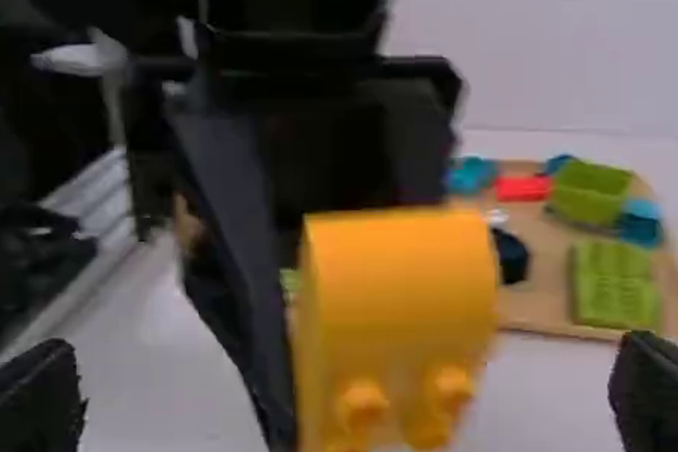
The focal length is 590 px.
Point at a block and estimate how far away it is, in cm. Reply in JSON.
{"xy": [399, 305], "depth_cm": 9.4}
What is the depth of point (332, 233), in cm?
9.9
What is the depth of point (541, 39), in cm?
72.3
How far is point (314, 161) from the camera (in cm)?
16.7
